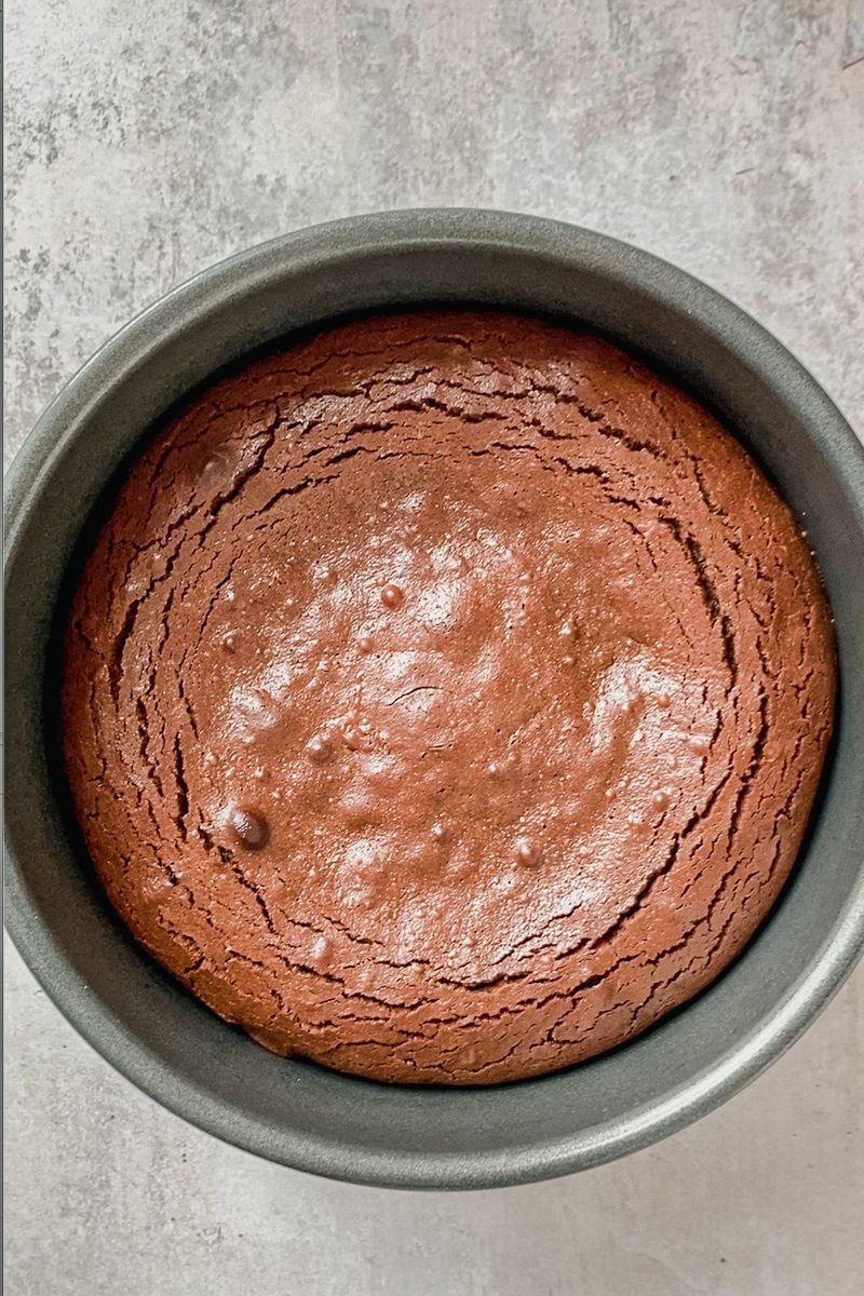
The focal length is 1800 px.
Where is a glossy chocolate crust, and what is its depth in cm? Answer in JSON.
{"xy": [446, 700], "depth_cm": 50.5}
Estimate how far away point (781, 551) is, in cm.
50.6
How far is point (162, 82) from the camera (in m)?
0.587
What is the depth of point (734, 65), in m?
0.578
